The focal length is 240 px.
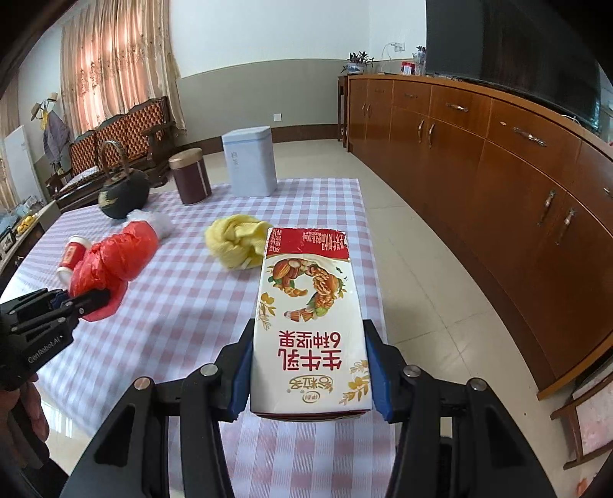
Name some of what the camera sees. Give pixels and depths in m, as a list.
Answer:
- table (184,290): 0.256 m

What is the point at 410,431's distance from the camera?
0.047 m

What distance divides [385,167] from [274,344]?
1.609 metres

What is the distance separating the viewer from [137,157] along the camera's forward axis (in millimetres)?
1584

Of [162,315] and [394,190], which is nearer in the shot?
[162,315]

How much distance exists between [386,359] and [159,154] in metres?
2.368

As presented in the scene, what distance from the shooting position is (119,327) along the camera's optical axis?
21.3 centimetres

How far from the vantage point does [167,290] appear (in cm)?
25.8

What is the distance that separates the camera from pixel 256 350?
0.094 metres

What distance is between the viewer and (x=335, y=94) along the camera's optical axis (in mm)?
2055

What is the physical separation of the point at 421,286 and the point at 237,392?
0.889 meters

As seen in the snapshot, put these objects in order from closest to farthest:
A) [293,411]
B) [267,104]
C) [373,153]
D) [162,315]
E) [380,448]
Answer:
[293,411], [380,448], [162,315], [373,153], [267,104]

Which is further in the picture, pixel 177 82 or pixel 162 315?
pixel 177 82

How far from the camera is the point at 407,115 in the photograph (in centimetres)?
102.7

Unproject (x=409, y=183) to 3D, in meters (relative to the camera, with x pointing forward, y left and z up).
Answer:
(1.213, -0.577, 0.461)

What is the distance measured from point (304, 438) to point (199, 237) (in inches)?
12.16

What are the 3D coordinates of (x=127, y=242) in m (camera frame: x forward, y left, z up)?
(0.155, 0.153, 0.018)

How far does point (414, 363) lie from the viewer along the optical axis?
611 millimetres
